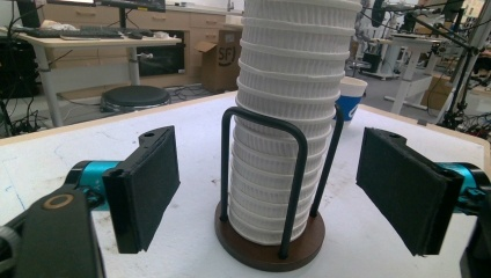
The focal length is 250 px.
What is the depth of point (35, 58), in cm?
183.4
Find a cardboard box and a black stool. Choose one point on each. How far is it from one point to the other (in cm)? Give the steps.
Cardboard box: at (220, 70), depth ≈ 267.3 cm
Black stool: at (129, 99), depth ≈ 116.9 cm
Offset in the image plane ≈ 61.0 cm
Depth offset = 267.3 − 116.9 = 150.4 cm
Straight-line distance = √(offset in the image plane² + depth offset²) = √(61.0² + 150.4²) = 162.3 cm
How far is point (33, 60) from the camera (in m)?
1.832
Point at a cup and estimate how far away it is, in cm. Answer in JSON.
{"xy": [352, 85], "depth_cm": 45.8}
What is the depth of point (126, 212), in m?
0.067
